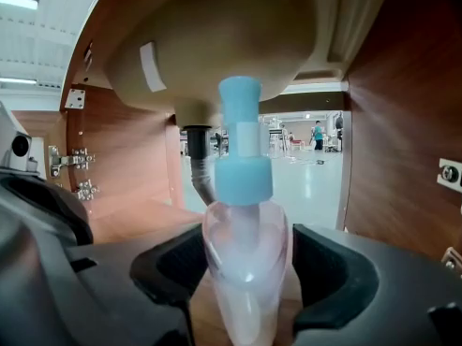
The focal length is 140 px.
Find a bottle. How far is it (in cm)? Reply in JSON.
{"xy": [245, 234], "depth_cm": 6.5}
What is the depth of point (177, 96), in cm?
18.0
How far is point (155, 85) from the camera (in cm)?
15.2
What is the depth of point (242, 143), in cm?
6.4
